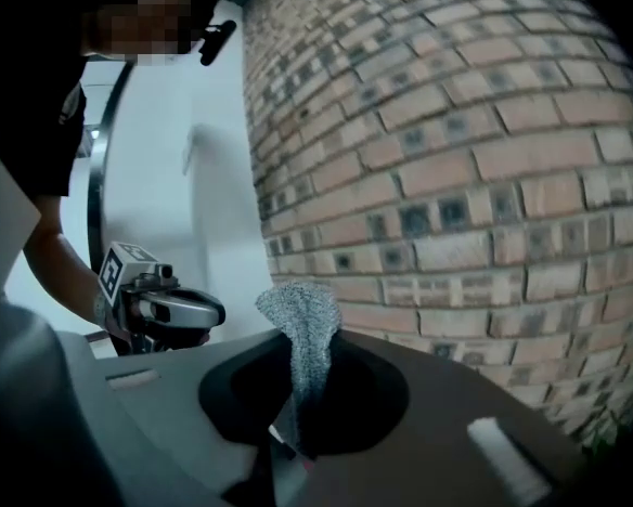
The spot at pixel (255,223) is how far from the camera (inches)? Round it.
20
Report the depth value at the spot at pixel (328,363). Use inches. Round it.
3
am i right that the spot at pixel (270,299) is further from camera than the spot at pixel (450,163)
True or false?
False
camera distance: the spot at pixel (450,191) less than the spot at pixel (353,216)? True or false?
True
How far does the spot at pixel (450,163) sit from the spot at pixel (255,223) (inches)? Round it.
20
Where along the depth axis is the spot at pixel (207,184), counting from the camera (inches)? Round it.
16
